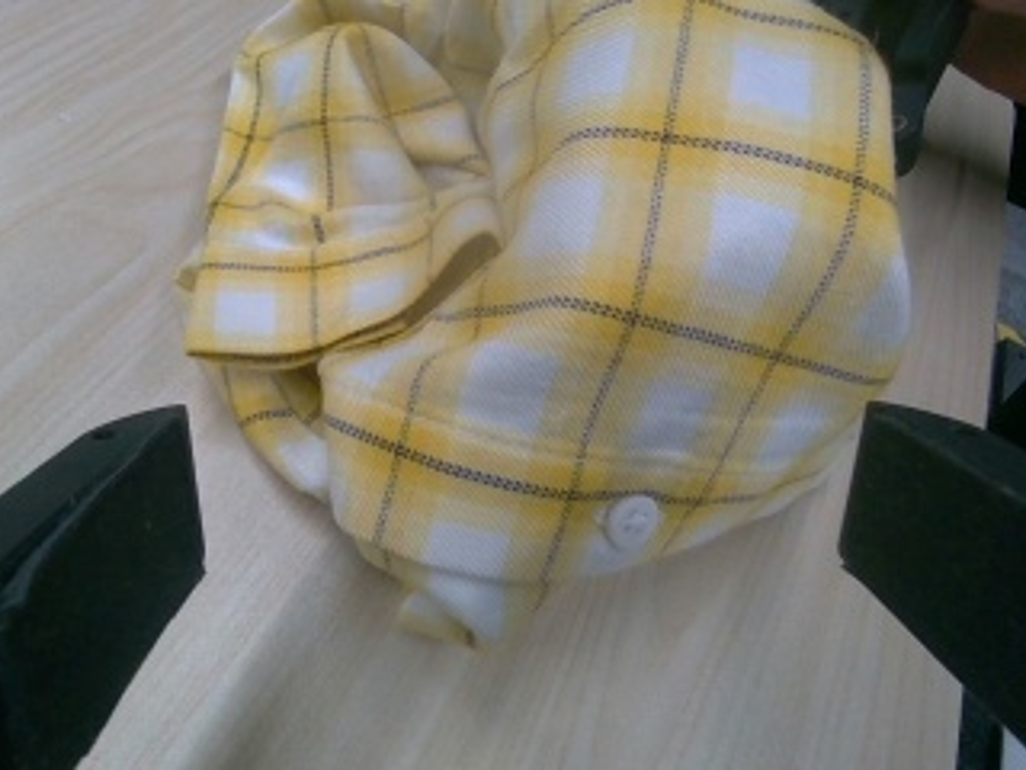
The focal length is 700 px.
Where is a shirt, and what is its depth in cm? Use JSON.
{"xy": [607, 274], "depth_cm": 10.2}
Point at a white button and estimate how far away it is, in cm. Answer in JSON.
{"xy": [636, 521], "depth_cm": 11.9}
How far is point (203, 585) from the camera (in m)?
0.142
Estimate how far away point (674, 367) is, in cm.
10.8
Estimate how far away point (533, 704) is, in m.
0.144
